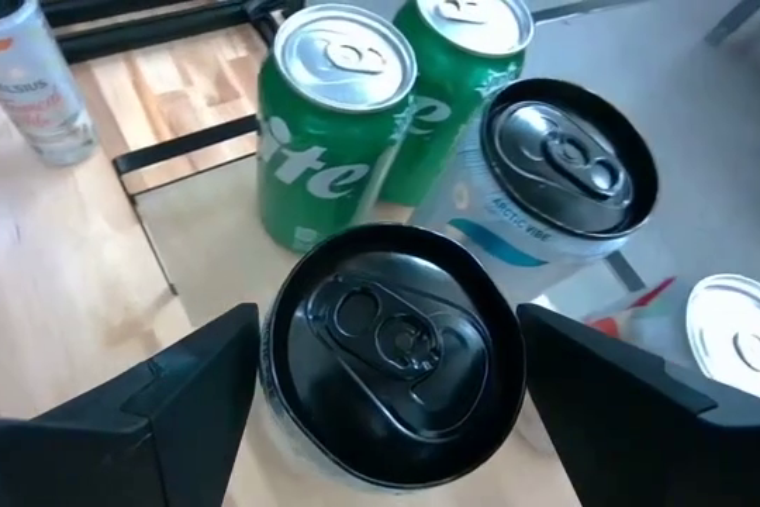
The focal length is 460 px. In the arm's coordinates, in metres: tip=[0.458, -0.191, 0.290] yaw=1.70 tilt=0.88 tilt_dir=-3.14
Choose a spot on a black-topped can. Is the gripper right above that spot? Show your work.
Black-topped can: pixel (394, 354)
Spot straight below the gripper: (400, 327)
Error right in the picture ≈ -0.005 m
Error up in the picture ≈ -0.010 m
Picture right, in the arm's axes = (cos(yaw), sin(yaw)) = (cos(1.70), sin(1.70)) = (-0.129, 0.992)
Picture up, in the arm's axes = (-sin(yaw), cos(yaw)) = (-0.992, -0.129)
Move = error right * picture right + error up * picture up = -0.005 * (-0.129, 0.992) + (-0.010) * (-0.992, -0.129) = (0.011, -0.004) m
New position = tip + move = (0.458, -0.191) + (0.011, -0.004) = (0.469, -0.195) m
Distance to move = sqrt(0.011^2 + (-0.004)^2) = 0.012 m
Lined up (within 0.02 m)? 0.012 < 0.02, so yes
